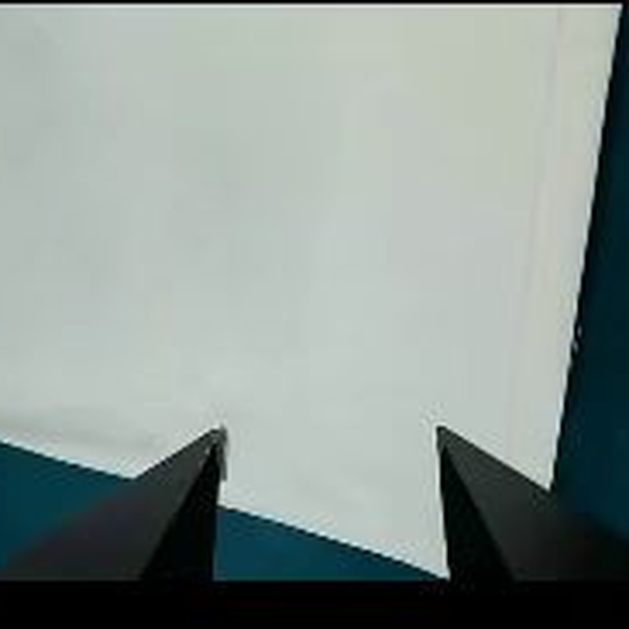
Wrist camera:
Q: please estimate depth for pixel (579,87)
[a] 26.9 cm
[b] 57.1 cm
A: [a]
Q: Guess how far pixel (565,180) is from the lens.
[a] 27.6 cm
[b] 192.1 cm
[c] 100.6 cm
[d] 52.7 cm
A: [a]
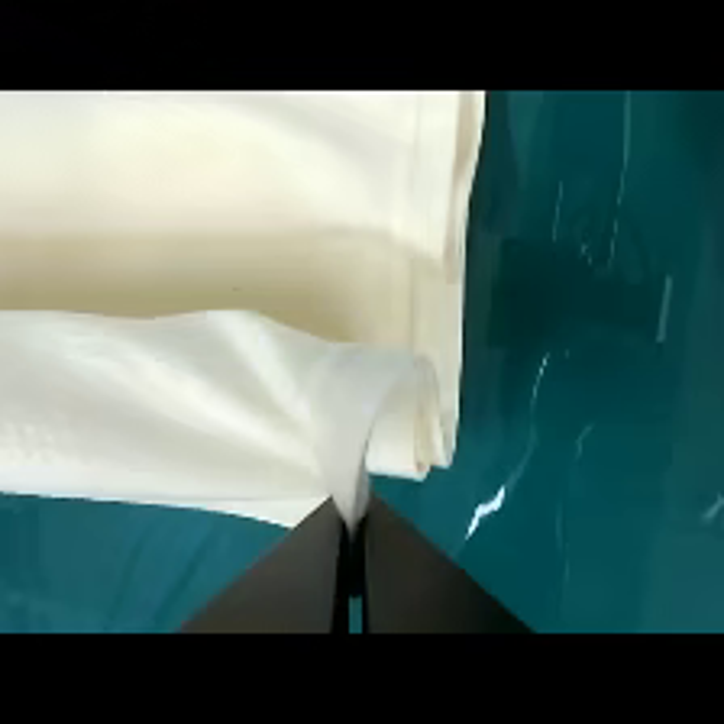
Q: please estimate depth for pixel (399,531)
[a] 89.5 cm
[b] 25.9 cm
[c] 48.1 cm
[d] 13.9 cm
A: [d]
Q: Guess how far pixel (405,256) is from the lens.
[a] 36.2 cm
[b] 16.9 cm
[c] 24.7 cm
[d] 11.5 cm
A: [c]
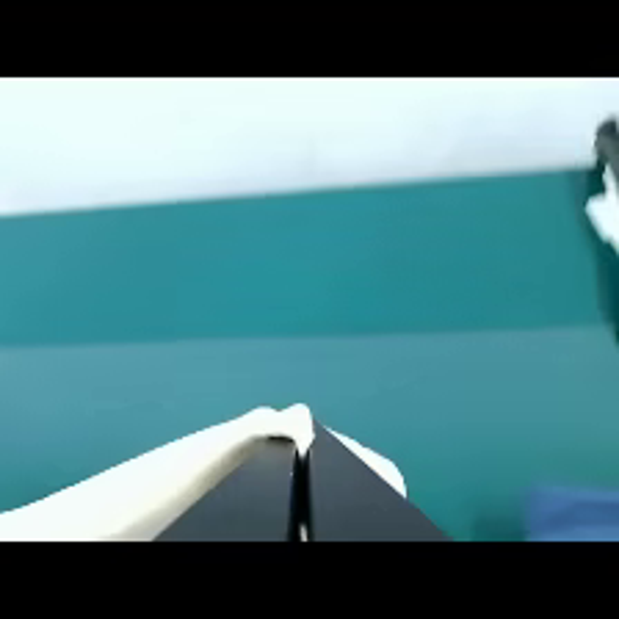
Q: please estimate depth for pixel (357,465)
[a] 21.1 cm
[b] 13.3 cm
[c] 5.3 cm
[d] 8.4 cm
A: [b]
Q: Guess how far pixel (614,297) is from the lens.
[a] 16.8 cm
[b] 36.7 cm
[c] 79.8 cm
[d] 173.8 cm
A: [c]
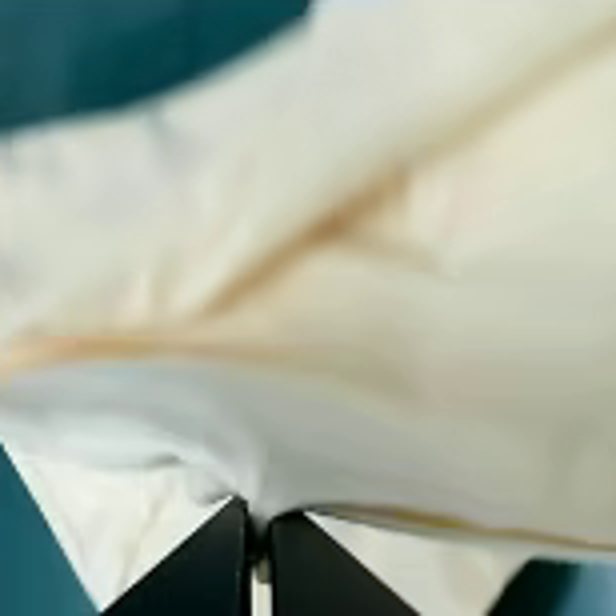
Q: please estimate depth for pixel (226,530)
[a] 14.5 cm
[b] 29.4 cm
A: [a]
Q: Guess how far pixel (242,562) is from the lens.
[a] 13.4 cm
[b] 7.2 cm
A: [a]
